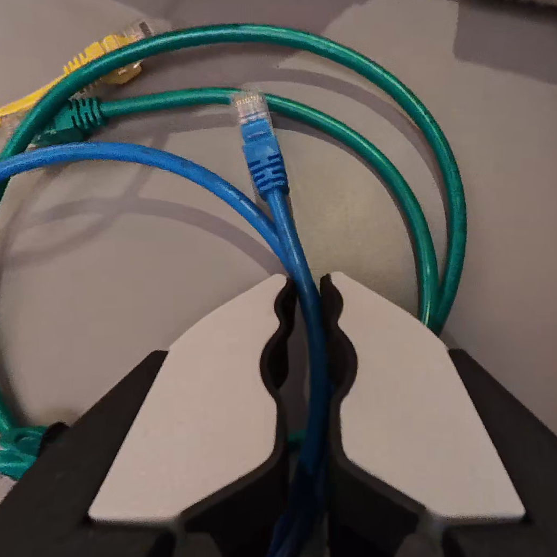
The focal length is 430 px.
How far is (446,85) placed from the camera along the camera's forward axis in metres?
0.171

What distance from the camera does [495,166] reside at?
0.158 m

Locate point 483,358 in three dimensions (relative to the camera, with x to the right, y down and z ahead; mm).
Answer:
(70, 27, 139)

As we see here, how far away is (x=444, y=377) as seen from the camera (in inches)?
3.27

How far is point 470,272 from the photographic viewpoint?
14.8 cm

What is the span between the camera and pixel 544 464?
64mm

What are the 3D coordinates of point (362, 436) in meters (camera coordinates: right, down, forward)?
(0.015, 0.028, 0.072)

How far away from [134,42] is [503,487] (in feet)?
0.648

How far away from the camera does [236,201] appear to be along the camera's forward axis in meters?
0.145

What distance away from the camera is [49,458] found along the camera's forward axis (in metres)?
0.072

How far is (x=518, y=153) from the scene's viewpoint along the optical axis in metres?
0.157

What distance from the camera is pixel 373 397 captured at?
8.0cm

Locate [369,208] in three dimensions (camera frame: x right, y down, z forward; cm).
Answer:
(3.6, -2.5, 16.1)
